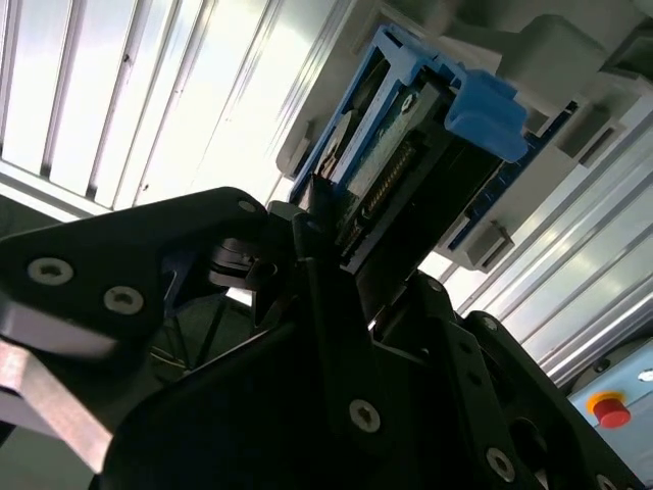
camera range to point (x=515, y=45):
161 mm
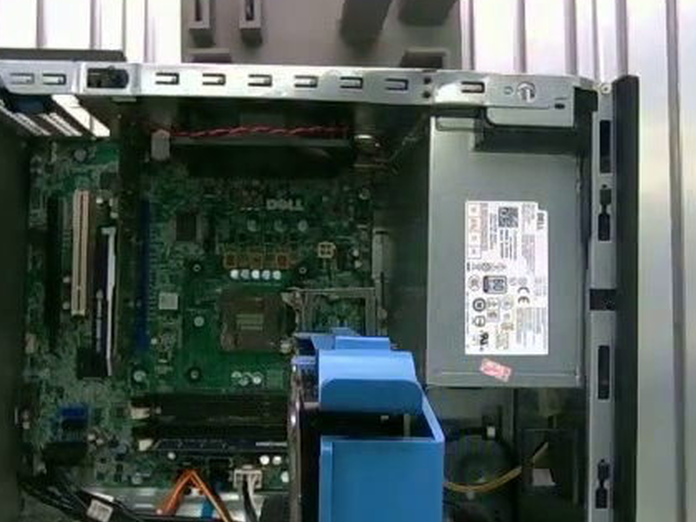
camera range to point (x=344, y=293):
454 mm
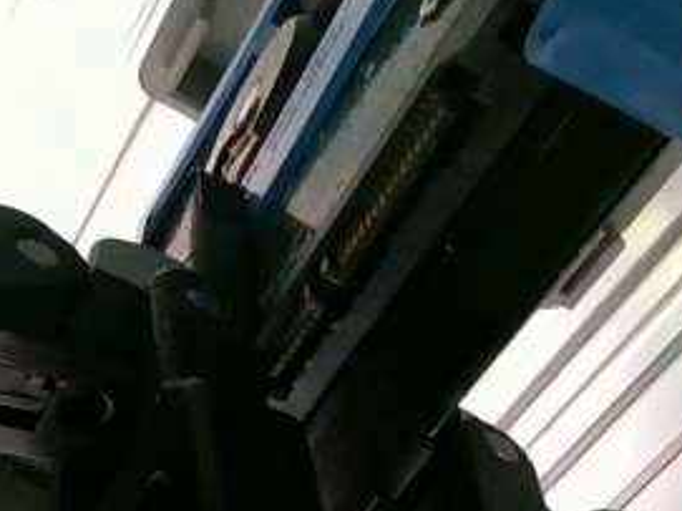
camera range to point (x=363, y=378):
119 mm
